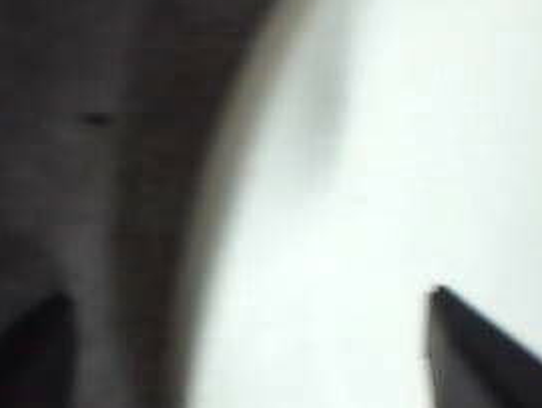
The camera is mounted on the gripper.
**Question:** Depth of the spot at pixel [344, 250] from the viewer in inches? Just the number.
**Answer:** 6.1

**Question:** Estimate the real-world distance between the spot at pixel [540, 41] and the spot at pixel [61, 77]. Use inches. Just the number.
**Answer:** 3.8

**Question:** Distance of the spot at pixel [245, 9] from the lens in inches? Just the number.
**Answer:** 5.2

